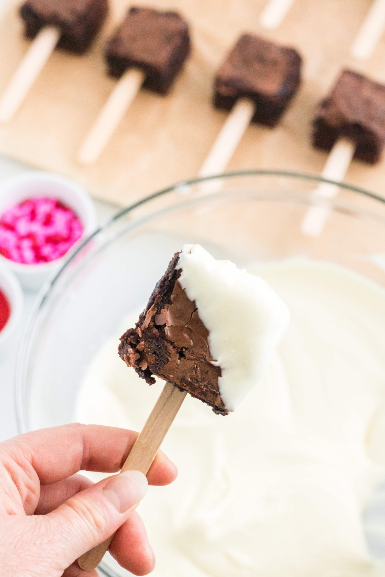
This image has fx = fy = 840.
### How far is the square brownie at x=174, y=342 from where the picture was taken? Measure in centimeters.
32.5 centimeters

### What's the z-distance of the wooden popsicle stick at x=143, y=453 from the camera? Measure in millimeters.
346 millimeters

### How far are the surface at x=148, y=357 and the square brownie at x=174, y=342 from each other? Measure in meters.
0.013 meters

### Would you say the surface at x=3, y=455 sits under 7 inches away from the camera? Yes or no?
no

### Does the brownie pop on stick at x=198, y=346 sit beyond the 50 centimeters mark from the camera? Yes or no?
no

